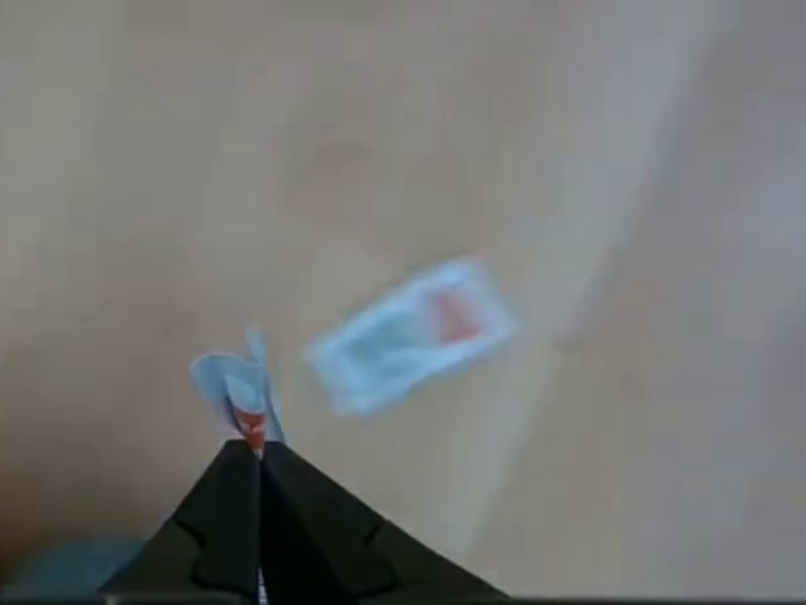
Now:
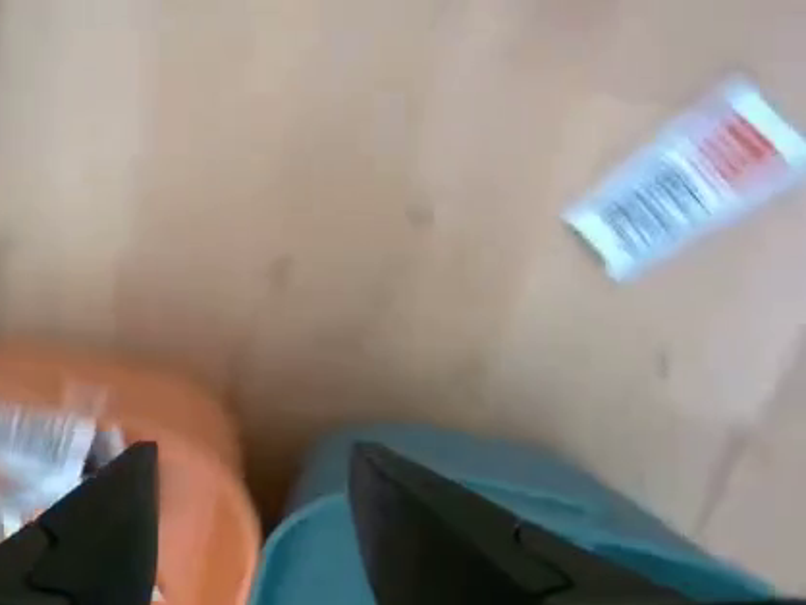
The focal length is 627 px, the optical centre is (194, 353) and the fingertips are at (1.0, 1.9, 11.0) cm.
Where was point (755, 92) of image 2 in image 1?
[475, 271]
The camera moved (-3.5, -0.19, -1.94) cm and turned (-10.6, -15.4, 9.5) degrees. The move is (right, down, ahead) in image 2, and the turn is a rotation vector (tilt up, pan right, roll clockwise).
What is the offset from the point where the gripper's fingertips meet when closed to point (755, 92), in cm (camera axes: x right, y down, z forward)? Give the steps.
Same point in image 1: (475, 271)
Lens distortion: too large to triangulate
Depth ≈ 18.8 cm
Right of the camera ≈ 17.1 cm
Down from the camera ≈ -8.0 cm
From the fingertips = (right, down, depth) - fingertips = (17.1, -8.0, 18.8) - (1.0, 1.9, 11.0) = (16.1, -9.9, 7.8) cm
Is that point where the fingertips would close? no
